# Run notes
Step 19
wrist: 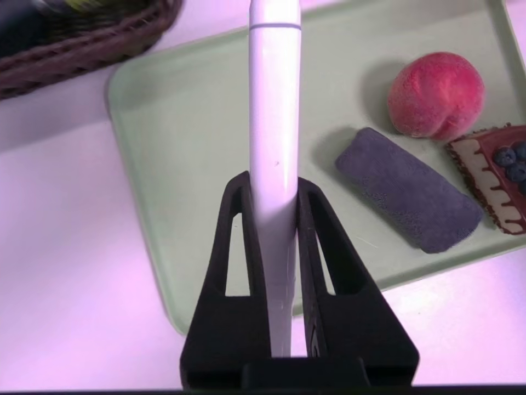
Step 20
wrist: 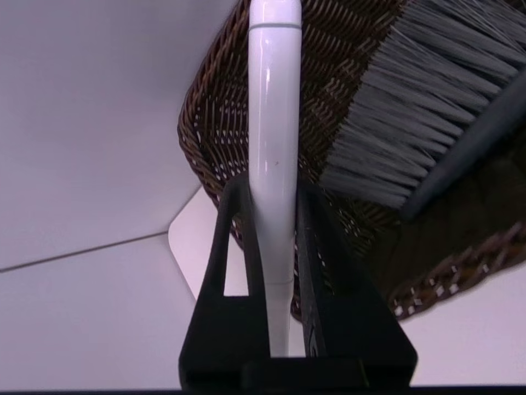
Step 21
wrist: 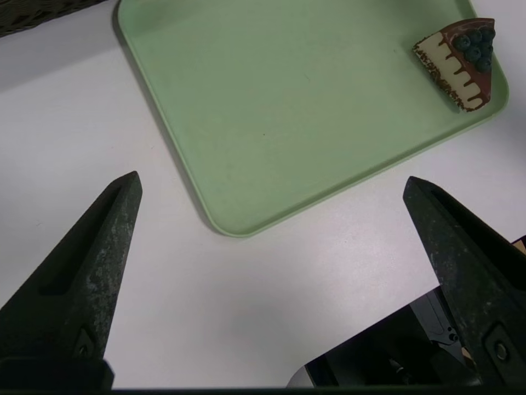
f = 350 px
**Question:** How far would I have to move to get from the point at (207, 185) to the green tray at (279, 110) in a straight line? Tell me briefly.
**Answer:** Best guess: 110 mm.

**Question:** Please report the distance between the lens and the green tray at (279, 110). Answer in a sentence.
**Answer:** It's 372 mm away.

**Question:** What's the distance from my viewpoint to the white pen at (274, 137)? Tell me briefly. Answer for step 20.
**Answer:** Close to 137 mm.

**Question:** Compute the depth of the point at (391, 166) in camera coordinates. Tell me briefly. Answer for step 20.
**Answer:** 211 mm, roughly.

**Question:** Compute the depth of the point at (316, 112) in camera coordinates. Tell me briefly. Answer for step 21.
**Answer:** 381 mm from the camera.

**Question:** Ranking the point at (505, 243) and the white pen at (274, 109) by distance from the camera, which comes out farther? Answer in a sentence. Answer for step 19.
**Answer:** The point at (505, 243) is further.

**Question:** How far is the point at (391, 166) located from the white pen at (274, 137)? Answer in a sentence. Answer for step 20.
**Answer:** I get 102 mm.

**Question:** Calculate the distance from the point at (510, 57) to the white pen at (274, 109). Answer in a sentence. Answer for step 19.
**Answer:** I get 352 mm.

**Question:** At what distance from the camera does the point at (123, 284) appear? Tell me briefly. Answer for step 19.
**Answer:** Looks like 322 mm.

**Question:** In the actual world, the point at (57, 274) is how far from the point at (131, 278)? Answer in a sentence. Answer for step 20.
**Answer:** They're about 84 mm apart.

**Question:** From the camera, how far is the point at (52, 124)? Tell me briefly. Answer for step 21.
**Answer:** Approximately 324 mm.

